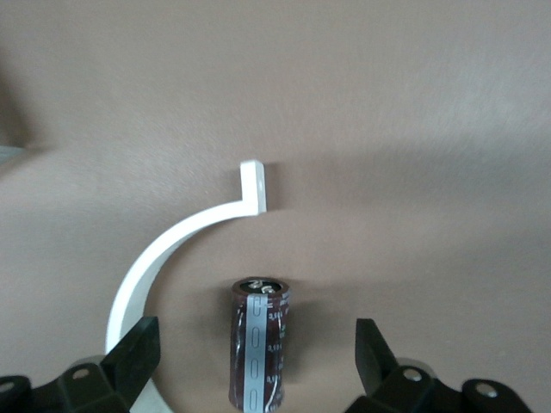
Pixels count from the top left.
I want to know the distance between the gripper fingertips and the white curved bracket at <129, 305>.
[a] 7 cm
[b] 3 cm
a
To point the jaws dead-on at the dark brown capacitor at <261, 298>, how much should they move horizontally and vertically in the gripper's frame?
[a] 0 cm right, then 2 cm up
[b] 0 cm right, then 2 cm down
a
